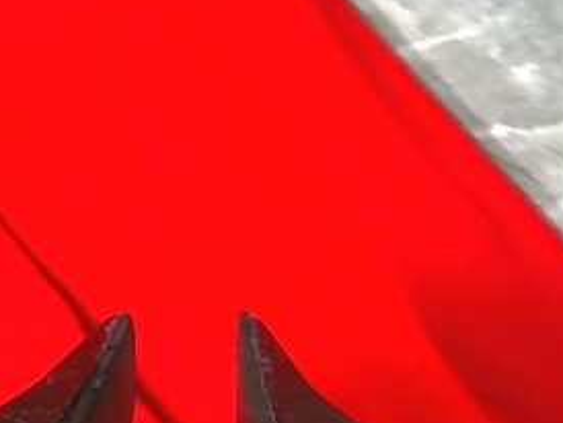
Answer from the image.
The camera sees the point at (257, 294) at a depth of 22 centimeters.
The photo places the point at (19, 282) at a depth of 25 centimeters.
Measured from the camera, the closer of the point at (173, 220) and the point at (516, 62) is the point at (516, 62).
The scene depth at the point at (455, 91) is 20 centimeters.
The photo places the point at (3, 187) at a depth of 24 centimeters.
